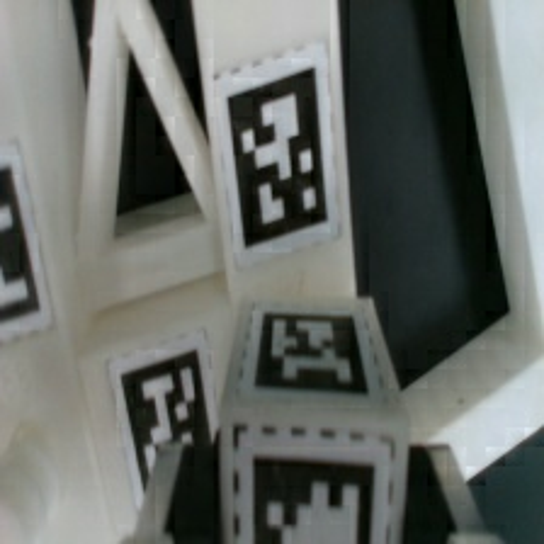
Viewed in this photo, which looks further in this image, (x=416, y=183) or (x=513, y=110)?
(x=416, y=183)

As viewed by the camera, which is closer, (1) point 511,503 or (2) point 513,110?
(2) point 513,110

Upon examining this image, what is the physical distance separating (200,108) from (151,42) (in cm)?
8.2

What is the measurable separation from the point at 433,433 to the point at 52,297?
0.16 metres

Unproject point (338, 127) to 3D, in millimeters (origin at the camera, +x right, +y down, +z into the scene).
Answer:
(15, -19, 92)

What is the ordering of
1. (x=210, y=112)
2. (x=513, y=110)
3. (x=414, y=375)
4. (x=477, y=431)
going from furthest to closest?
(x=414, y=375) → (x=477, y=431) → (x=513, y=110) → (x=210, y=112)

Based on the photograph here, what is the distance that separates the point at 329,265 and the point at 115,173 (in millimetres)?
65

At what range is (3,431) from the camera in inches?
4.15

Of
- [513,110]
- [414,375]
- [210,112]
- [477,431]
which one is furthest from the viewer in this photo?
[414,375]

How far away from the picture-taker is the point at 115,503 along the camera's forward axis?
0.362 ft

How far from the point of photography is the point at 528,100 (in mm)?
154

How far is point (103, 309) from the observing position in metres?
0.11

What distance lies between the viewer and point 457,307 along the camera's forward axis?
0.20 m

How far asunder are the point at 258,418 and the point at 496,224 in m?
0.17

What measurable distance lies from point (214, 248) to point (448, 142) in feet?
0.43

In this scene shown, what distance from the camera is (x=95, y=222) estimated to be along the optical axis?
0.351 feet

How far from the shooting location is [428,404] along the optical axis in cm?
18.8

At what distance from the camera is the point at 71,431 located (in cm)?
10.6

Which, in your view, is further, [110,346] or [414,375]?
[414,375]

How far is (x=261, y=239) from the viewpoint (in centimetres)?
9.8

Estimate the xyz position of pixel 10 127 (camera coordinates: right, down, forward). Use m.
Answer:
(-0.064, -0.019, 0.092)

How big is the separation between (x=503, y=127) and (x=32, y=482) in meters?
0.18

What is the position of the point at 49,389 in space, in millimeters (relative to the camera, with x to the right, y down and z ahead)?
(-61, 19, 104)
